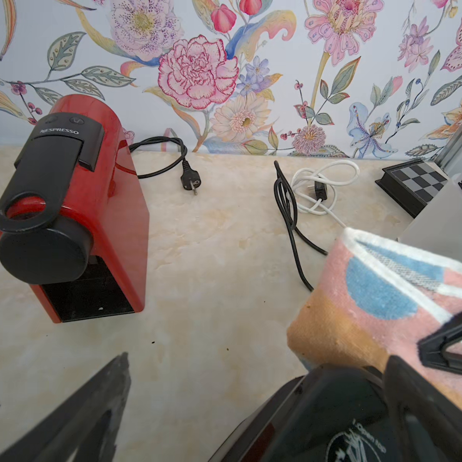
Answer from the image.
The distance from the camera to the red coffee machine at (70, 215) is 21 centimeters.
To center on the cloth at (390, 289), the arm must translate right.
I need to move sideways to line up with the red coffee machine at (70, 215), and the move is 16 centimeters left.
The axial distance from the jaws to the cloth at (390, 289) is 5 centimeters.
